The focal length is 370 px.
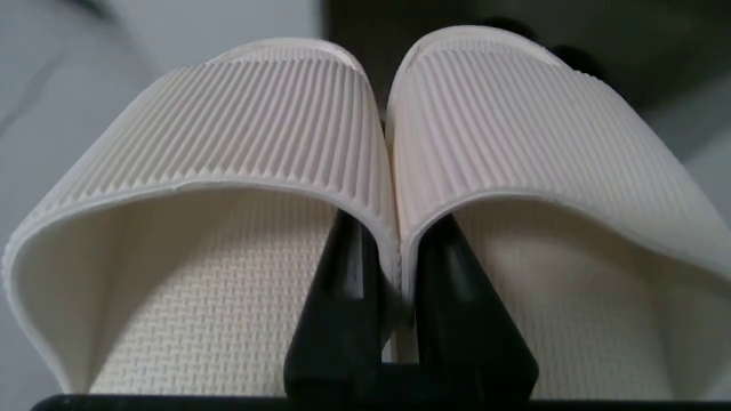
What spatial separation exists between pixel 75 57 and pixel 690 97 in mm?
1377

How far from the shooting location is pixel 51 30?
1.122m

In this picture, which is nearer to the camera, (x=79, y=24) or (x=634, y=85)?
(x=634, y=85)

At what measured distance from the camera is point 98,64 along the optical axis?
3.462ft

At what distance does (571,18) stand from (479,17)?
114 mm

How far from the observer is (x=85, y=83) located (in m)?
1.023

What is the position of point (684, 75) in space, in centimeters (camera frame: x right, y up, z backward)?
(31.2, 12.4, -35.7)

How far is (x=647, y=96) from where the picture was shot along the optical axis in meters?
0.434

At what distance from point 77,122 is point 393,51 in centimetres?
91.4

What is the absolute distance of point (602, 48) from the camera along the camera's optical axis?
47.6cm

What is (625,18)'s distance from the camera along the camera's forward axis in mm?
447

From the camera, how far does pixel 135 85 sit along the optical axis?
1.016m

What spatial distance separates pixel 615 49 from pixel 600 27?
0.034 meters

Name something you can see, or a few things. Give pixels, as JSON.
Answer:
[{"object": "white slippers", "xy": [377, 195]}]

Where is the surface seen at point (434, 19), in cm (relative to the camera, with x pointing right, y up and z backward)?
(9.7, 24.8, -50.0)

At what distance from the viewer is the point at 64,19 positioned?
114.1cm

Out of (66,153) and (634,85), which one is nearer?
(634,85)
